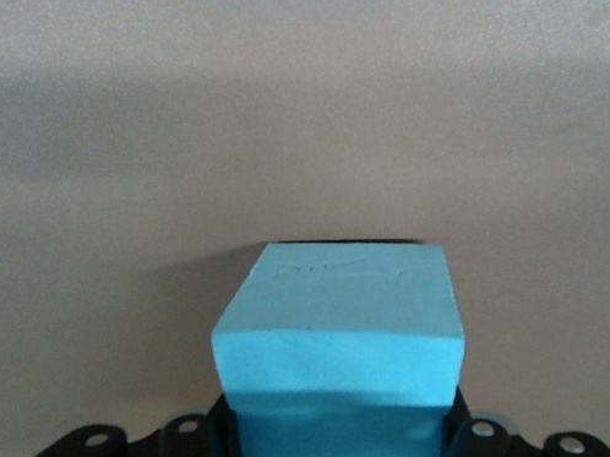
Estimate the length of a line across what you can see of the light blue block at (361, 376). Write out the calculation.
True size ≈ 5.9 cm
Edge pixels: (219, 376), (458, 376)
Size in the image = 458 − 219 = 239 px
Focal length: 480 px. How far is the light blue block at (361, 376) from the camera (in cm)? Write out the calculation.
Distance from the camera = focal length × true size / size in the image = 480 × 5.9 / 239 = 11.8 cm
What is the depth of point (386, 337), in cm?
11.2
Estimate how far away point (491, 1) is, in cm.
15.0
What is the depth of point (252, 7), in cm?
14.4
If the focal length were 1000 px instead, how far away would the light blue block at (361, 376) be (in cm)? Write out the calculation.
Distance from the camera = focal length × true size / size in the image = 1000 × 5.9 / 239 = 24.7 cm
